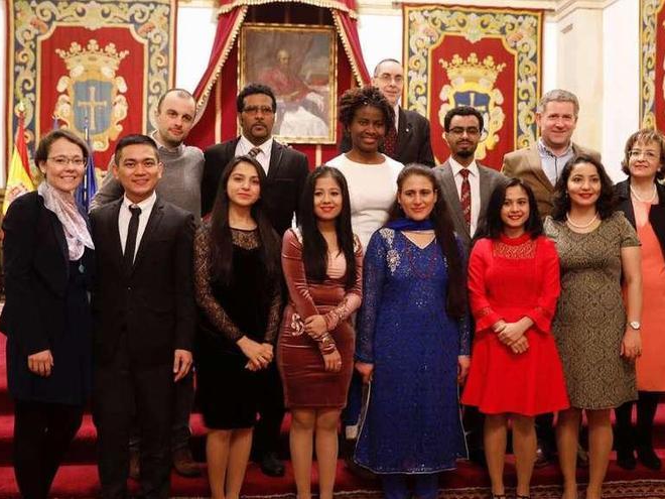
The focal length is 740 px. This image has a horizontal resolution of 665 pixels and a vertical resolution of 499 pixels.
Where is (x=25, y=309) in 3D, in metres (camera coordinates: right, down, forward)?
(-1.00, 0.20, 2.46)

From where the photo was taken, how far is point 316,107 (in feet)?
27.2

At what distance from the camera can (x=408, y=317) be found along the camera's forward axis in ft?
9.26

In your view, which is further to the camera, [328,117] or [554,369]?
[328,117]

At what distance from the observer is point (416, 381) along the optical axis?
2832 millimetres

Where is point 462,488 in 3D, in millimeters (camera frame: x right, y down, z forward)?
(549, 1004, 3103)

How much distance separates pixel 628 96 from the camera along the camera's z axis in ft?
25.6

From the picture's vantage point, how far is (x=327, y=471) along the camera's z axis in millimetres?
2787

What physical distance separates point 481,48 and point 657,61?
204 cm

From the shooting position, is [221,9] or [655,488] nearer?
[655,488]

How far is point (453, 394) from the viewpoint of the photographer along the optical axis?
9.39ft

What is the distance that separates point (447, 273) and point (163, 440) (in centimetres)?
120

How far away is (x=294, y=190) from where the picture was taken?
3197mm

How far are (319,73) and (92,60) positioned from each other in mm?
2498

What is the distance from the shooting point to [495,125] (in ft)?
28.0

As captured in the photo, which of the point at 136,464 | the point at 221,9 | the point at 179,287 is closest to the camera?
the point at 179,287

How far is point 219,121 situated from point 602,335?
615 centimetres

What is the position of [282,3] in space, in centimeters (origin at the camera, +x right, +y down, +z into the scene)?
(-55, -272, 823)

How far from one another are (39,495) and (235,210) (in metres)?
1.19

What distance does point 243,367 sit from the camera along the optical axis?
2.66 meters

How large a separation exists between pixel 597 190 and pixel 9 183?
6.23m

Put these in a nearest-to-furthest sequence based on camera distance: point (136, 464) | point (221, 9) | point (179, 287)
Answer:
point (179, 287) → point (136, 464) → point (221, 9)

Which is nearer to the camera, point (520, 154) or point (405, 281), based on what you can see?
point (405, 281)
